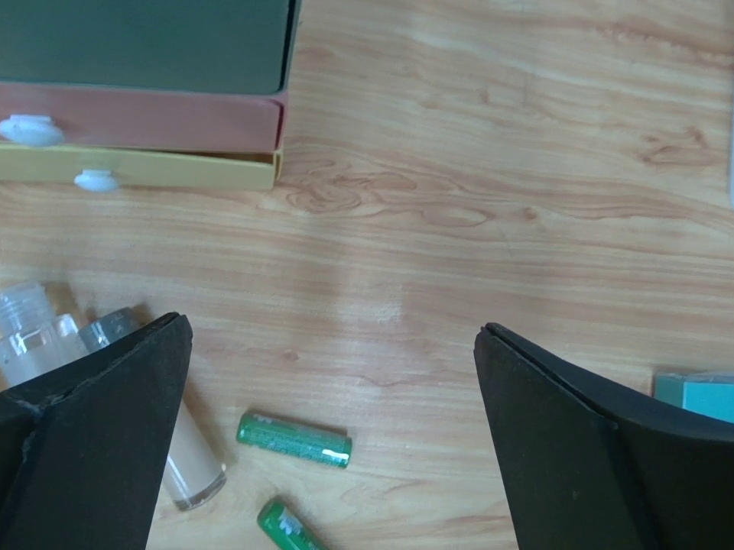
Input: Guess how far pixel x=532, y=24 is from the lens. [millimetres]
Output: Roughly 340 mm.
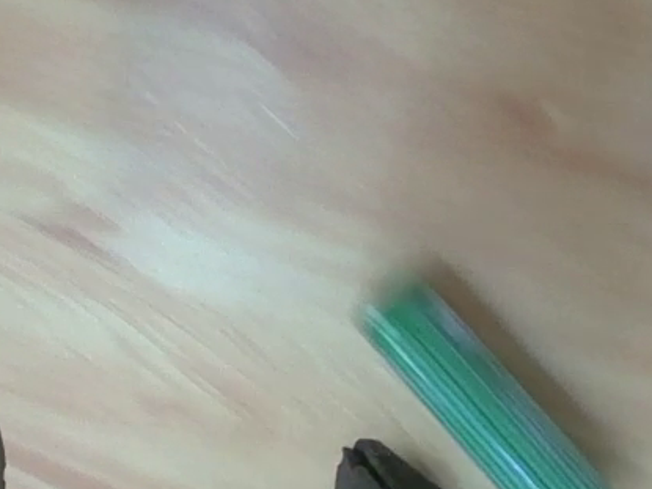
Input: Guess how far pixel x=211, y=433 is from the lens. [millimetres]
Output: Roughly 263 mm.
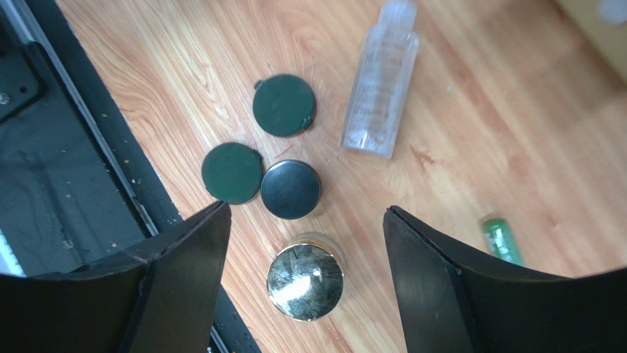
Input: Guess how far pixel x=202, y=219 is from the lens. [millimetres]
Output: Roughly 119 mm.
